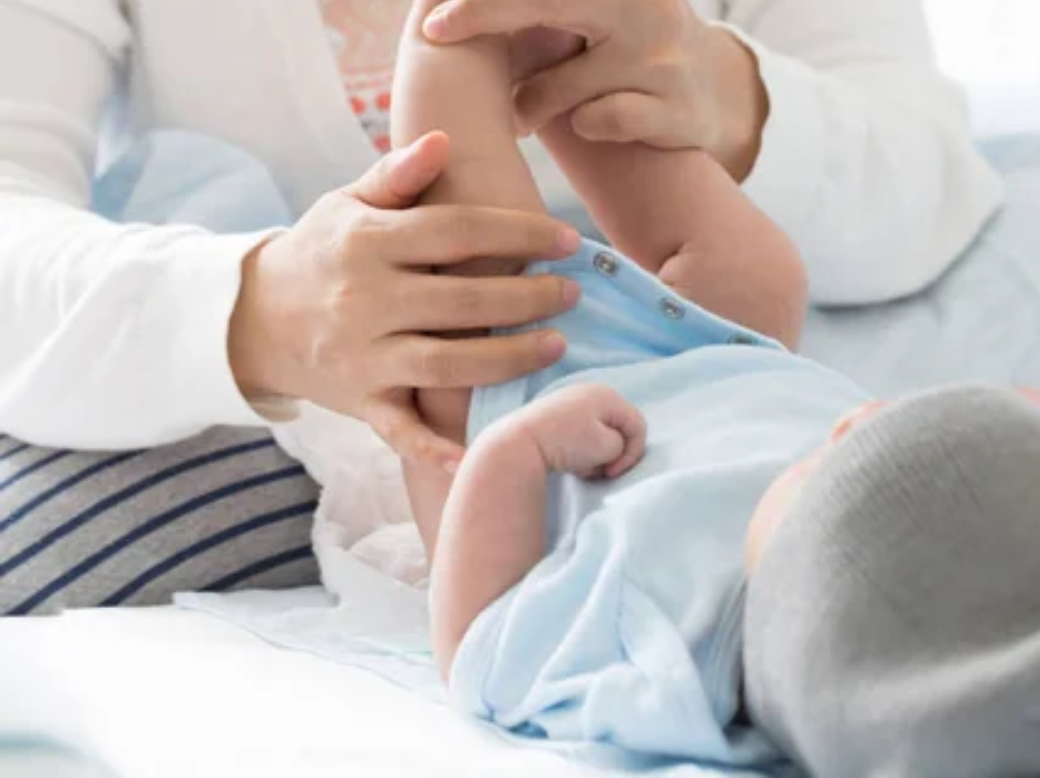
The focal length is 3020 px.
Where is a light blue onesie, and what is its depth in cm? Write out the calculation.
Pixel: (645, 525)
Edge pixels: (592, 740), (699, 310)
Size in the image = √((699 − 592)² + (740 − 310)²) = 443 px
Physical size ≈ 14.0 cm
Distance = focal length × physical size / size in the image = 3020 × 14.0 / 443 = 95.4 cm
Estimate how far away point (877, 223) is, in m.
1.269
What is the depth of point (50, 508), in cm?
112.5
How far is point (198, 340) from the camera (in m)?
1.094
